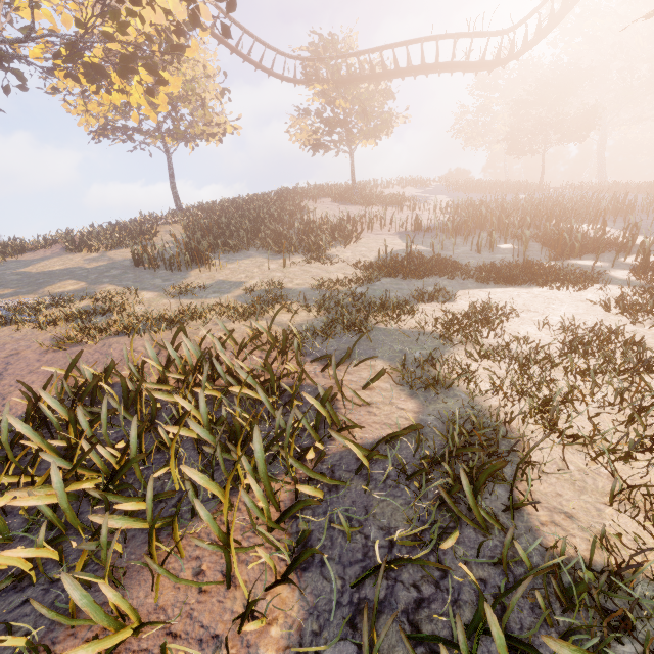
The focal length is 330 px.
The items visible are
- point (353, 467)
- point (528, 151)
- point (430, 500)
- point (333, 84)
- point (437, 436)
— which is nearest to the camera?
point (430, 500)

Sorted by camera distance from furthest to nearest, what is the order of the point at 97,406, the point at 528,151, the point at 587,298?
the point at 528,151 → the point at 587,298 → the point at 97,406

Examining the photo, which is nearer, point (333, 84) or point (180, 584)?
point (180, 584)

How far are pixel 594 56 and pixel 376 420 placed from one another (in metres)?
61.4

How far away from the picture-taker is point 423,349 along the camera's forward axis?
6.45m

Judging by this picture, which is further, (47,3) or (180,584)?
(47,3)

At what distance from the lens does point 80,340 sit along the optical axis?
23.5ft

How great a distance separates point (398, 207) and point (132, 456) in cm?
2420

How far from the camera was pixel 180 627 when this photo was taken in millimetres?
2291

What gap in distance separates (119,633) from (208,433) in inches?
65.2

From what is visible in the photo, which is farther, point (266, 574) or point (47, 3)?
point (47, 3)

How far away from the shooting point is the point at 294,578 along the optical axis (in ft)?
8.44

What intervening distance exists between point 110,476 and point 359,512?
2646mm

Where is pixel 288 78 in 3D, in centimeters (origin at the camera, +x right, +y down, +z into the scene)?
(-288, -1870, 2458)

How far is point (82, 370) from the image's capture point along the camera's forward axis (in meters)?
5.01

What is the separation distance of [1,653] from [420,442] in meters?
3.86

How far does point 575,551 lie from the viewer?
8.50ft

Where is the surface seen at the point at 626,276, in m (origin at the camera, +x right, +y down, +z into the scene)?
(9.20, -1.55, 10.03)

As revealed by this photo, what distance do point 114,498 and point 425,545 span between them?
2.87m

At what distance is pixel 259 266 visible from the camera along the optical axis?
1420cm

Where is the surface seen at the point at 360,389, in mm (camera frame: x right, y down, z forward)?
(529, 1001, 5207)

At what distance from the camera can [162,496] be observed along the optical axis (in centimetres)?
302

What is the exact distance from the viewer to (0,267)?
16594mm
